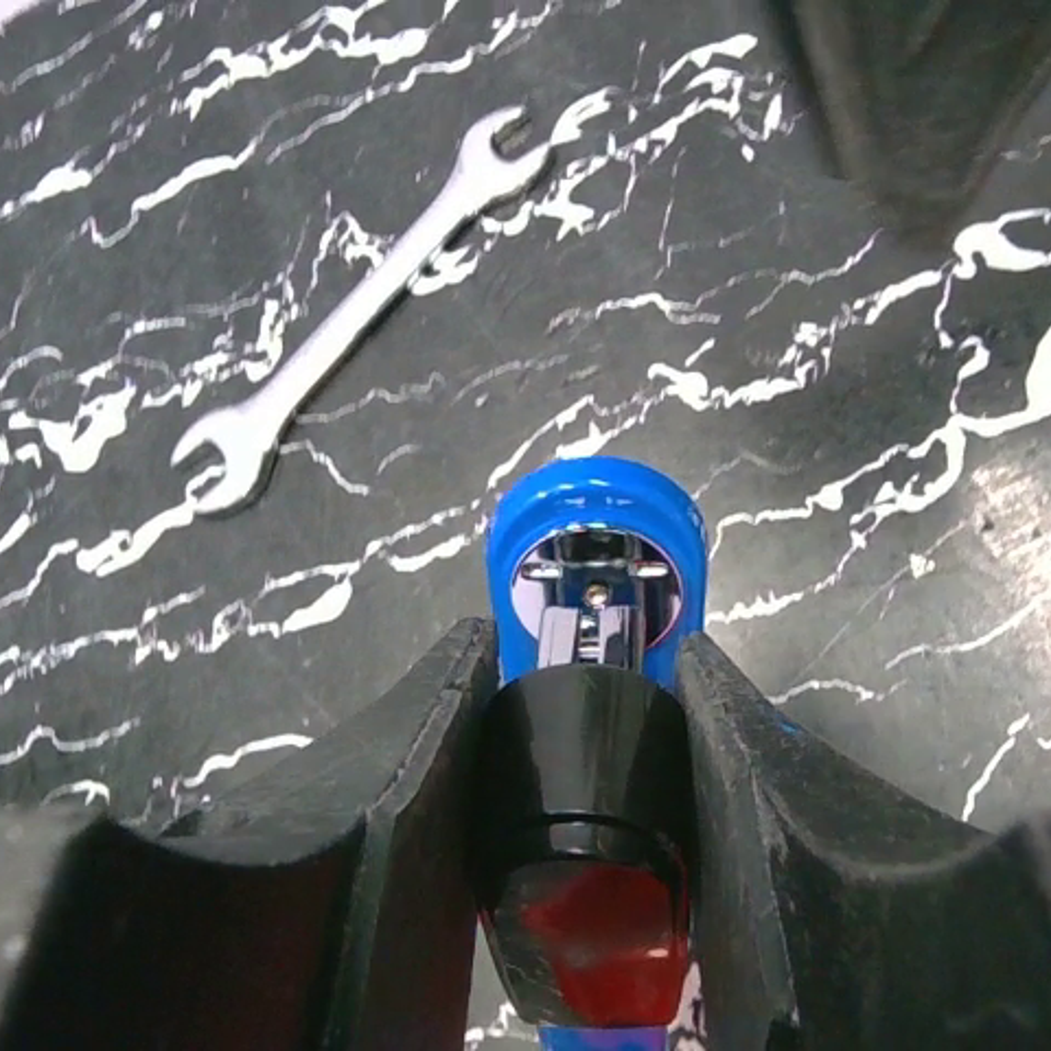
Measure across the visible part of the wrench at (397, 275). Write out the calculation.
True size ≈ 14.8 cm
Edge pixels: (223, 461), (508, 158)
Size in the image = √((508 - 223)² + (461 - 158)²) = 416 px
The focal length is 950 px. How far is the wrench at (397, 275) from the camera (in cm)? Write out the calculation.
Distance from the camera = focal length · true size / size in the image = 950 · 14.8 / 416 = 33.8 cm
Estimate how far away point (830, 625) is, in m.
0.27
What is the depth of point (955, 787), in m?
0.25
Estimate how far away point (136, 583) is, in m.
0.34
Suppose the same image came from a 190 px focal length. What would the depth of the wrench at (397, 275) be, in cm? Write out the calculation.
Distance from the camera = focal length · true size / size in the image = 190 · 14.8 / 416 = 6.8 cm
